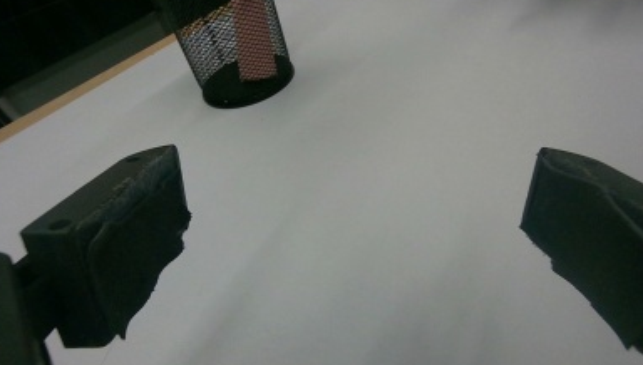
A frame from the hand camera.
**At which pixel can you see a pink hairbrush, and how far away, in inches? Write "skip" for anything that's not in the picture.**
skip

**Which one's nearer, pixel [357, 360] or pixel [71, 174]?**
pixel [357, 360]

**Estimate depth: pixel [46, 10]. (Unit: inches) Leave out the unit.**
57.3

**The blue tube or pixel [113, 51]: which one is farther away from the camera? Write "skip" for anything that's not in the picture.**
skip

